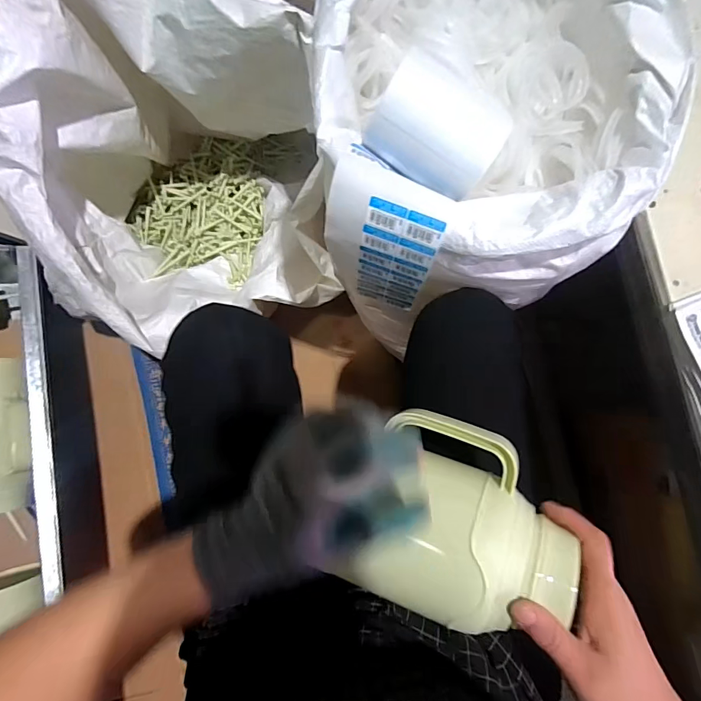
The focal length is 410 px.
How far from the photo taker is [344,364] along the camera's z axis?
0.923m

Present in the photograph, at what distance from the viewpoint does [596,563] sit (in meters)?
0.302

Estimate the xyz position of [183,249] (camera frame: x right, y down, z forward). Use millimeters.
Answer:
(-387, -235, 989)

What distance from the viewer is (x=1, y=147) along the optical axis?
61.8cm

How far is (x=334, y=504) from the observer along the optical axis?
262 mm

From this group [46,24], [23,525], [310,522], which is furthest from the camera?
[23,525]

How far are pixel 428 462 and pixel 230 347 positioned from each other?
22.2 centimetres

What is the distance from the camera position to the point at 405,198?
0.374m

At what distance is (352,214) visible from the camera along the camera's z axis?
1.267 feet

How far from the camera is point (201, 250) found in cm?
97.1

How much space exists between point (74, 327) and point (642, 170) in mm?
1014

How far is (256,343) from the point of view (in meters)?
0.443

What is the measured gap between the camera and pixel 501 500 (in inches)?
12.67

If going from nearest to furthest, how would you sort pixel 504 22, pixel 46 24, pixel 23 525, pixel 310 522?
pixel 310 522 < pixel 504 22 < pixel 46 24 < pixel 23 525

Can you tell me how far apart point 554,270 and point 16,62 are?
2.451 feet

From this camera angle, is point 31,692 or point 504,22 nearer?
point 31,692

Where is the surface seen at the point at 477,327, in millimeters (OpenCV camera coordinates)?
(142, -25, 456)

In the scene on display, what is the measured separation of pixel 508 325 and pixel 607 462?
572mm

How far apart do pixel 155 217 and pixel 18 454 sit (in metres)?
0.630

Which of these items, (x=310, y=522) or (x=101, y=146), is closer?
(x=310, y=522)

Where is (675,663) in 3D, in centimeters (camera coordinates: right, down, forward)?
(53.5, 51.6, 65.1)

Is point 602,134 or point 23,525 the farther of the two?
point 23,525

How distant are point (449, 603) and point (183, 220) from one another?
39.28 inches
